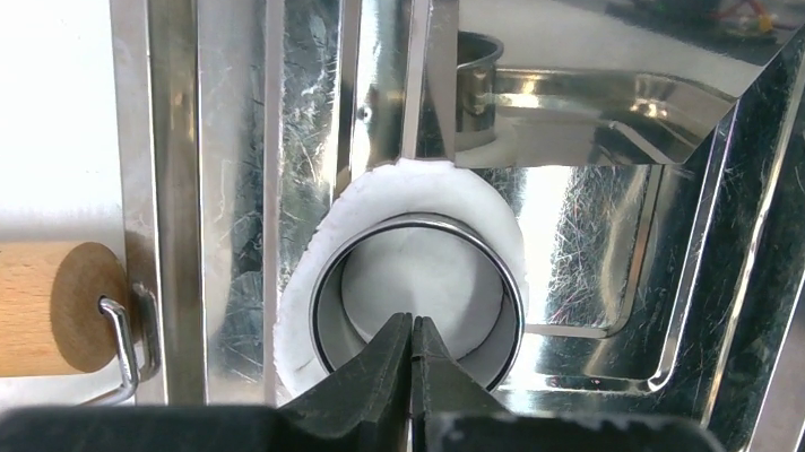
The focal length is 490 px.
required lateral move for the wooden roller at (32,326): Left
